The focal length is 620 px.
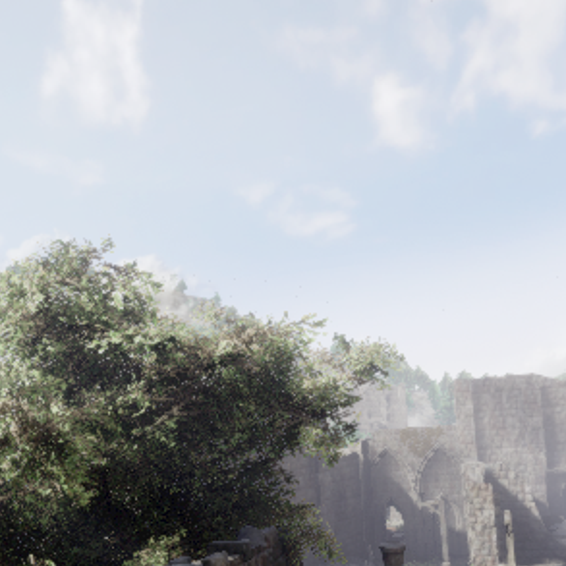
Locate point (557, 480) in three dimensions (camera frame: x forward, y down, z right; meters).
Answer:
(42.91, 14.88, 20.55)

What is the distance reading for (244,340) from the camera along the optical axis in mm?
11984

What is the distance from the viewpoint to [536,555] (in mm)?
33529

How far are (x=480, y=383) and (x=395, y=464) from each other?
9103mm

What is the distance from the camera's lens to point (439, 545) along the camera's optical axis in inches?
1736

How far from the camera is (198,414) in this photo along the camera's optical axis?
521 inches

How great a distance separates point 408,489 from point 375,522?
3.59 metres

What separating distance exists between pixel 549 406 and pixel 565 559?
1368cm

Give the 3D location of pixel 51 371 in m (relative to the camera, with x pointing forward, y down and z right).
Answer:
(13.08, 1.97, -4.74)

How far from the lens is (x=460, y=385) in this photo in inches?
1814

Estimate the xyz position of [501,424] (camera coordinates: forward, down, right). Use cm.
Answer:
(4492, 1101, 1677)

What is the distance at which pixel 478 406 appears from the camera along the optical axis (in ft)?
150

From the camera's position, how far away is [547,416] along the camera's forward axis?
4415cm

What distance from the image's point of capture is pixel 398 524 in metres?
66.0

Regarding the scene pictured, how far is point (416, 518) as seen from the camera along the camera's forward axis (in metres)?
44.4
